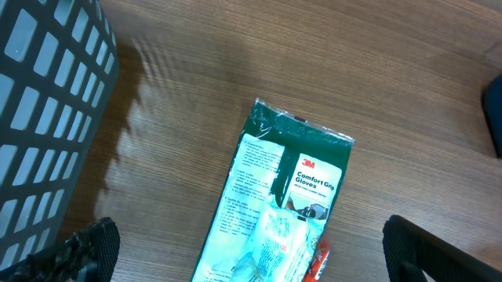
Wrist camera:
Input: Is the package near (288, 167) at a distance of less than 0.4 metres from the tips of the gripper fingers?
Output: yes
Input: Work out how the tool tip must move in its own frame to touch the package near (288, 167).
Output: right: 0.043 metres, down: 0.087 metres and forward: 0.185 metres
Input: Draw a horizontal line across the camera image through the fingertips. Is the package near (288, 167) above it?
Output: yes
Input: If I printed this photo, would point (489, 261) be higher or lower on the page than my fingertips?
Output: lower
